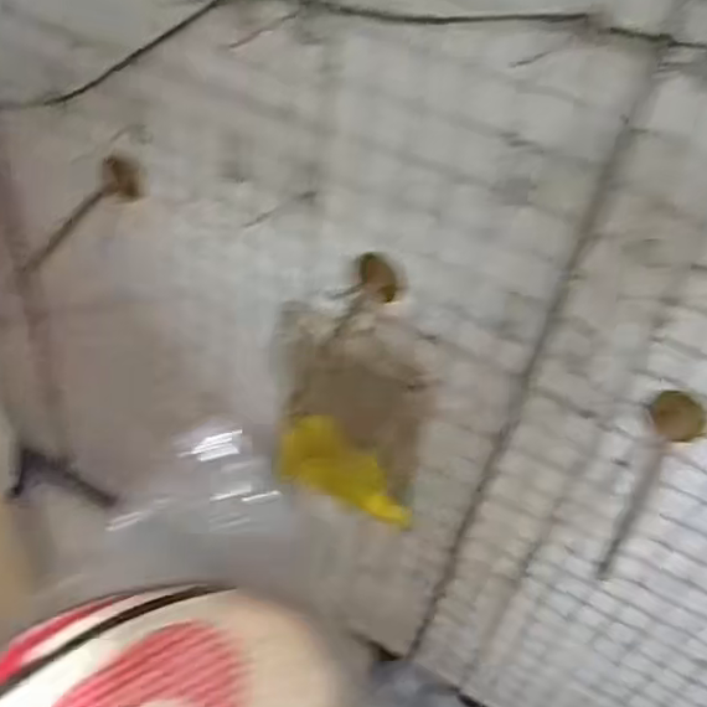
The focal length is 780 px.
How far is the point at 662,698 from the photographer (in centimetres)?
126.9

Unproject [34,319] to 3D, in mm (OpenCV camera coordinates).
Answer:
(-657, -60, 1558)

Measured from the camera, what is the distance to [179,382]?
56.77 inches

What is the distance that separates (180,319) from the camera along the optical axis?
4.258 ft

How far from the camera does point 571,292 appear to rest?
92.7 centimetres

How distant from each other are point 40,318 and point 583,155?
3.696 ft

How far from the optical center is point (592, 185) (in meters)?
0.845

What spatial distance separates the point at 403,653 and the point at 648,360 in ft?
3.009

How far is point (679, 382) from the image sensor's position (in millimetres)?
928

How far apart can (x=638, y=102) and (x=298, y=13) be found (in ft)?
1.232

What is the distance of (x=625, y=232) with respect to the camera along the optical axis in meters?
0.862

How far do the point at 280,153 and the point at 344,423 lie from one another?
38.8cm

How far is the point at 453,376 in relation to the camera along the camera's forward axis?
1.090m

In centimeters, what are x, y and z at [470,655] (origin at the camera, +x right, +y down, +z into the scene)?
(21.9, 58.4, 144.0)

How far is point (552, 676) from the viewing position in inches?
53.84

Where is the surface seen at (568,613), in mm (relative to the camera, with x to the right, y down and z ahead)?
(349, 436, 1264)

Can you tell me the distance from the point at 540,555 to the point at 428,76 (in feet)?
2.368
